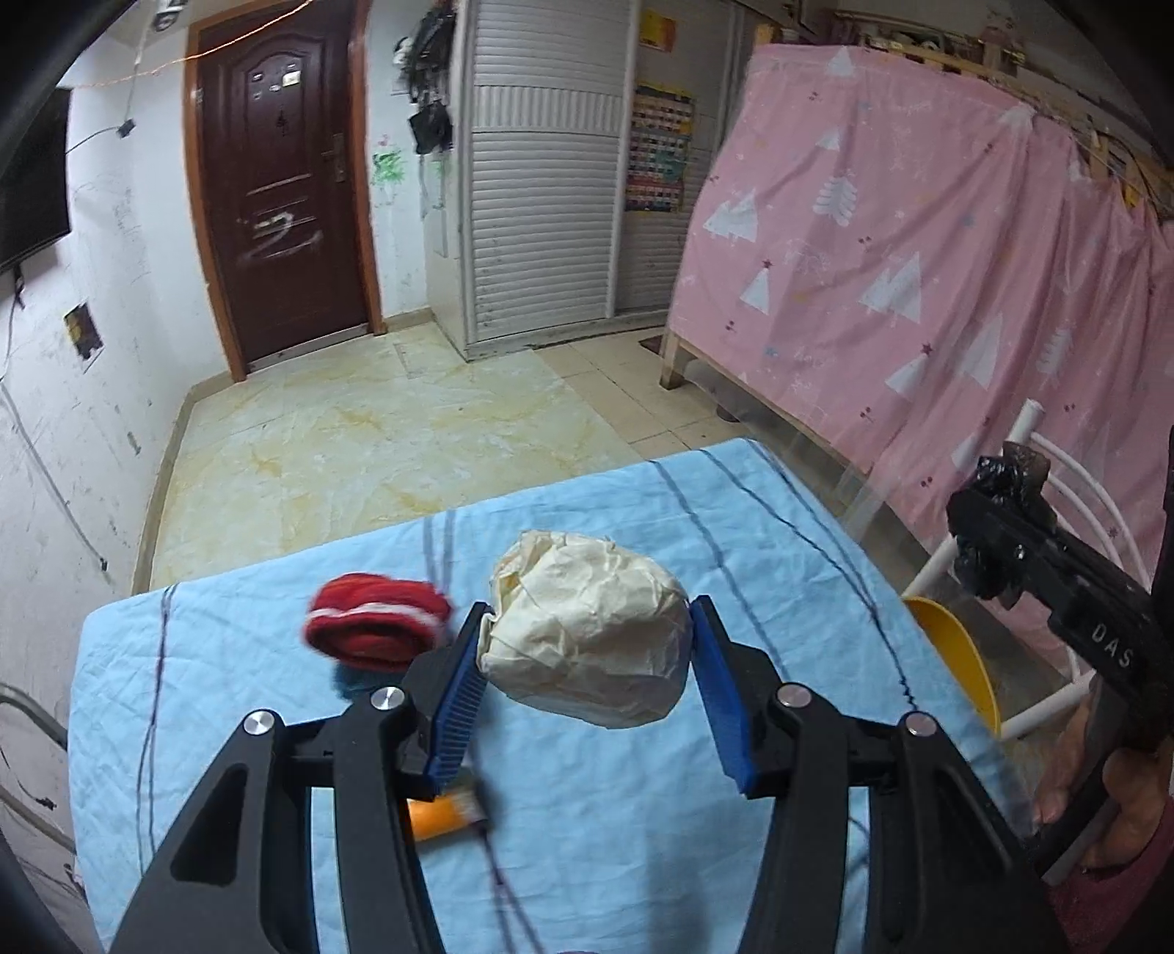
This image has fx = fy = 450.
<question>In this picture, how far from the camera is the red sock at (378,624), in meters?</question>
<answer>0.166 meters</answer>
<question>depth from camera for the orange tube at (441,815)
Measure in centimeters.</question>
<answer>14.5 centimeters</answer>
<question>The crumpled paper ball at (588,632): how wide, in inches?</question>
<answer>2.0 inches</answer>
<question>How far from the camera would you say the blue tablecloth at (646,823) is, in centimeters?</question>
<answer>16.1 centimeters</answer>
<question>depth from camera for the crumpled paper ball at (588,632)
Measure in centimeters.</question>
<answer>9.7 centimeters</answer>
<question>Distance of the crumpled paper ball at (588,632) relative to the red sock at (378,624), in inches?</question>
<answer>4.4 inches</answer>
